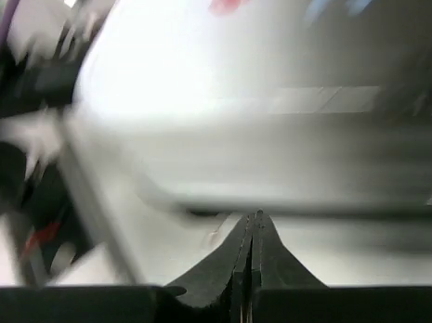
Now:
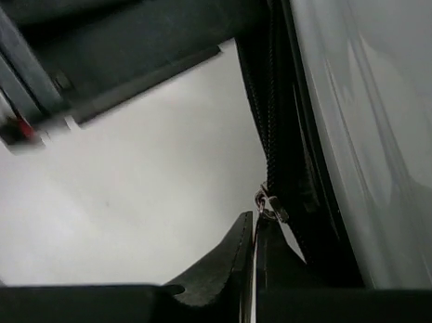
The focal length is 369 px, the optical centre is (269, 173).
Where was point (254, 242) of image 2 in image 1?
on the gripper
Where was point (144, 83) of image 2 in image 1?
moved
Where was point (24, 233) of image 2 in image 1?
[118, 197]
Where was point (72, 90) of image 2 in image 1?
moved
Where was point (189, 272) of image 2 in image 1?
on the gripper
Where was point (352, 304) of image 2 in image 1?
on the gripper
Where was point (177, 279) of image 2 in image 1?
on the gripper
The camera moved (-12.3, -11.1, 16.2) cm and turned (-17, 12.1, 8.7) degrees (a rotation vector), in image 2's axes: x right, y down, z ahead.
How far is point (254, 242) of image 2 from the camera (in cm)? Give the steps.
Same point in image 1: it moves with the camera, so can't triangulate
Depth by eye ≈ 11.3 cm
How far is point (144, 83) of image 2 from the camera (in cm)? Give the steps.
Same point in image 1: it moved, so can't triangulate
Depth by eye ≈ 11.7 cm
